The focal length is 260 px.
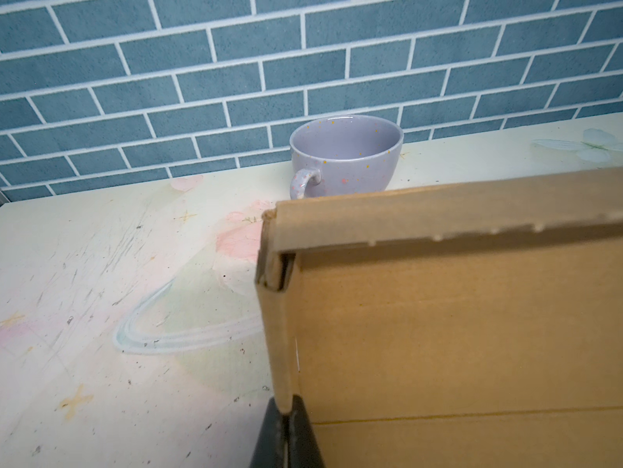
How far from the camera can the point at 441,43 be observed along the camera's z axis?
0.42 metres

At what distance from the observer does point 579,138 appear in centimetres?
44.6

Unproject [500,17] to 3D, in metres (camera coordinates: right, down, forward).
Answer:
(0.256, -0.276, 0.421)

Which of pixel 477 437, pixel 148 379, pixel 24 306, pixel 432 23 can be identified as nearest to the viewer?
pixel 477 437

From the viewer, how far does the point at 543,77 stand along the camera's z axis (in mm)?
484

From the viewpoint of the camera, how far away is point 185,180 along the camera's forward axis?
41.7 cm

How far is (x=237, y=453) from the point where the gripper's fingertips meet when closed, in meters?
0.10

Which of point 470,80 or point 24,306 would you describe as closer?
point 24,306

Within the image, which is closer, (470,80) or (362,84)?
(362,84)

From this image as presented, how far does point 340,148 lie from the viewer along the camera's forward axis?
357mm

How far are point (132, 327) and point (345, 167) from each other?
23.9 cm

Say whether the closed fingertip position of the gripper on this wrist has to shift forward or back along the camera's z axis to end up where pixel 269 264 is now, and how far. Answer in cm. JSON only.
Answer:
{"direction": "back", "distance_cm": 2.1}

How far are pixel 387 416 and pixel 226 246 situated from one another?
218mm

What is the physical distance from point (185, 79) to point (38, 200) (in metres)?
0.31

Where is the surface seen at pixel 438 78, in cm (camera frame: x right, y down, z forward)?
(19.3, -22.2, 45.2)

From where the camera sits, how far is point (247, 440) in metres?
0.15

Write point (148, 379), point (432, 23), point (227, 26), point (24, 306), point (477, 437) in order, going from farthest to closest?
point (432, 23), point (227, 26), point (24, 306), point (148, 379), point (477, 437)

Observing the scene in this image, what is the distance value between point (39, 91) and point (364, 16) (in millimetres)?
472

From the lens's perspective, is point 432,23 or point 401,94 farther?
point 401,94

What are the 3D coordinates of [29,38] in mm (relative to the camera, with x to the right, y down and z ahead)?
(-371, -239, 326)

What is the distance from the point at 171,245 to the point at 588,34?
653mm

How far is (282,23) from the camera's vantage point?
37.2cm

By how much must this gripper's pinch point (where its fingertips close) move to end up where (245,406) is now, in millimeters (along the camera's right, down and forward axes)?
(-34, 53, 80)

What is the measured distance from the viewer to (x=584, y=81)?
50.0cm

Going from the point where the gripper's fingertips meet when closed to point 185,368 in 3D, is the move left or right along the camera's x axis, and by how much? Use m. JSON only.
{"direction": "left", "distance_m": 0.088}

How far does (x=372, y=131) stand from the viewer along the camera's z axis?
1.103 feet

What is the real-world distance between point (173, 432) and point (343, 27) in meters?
0.47
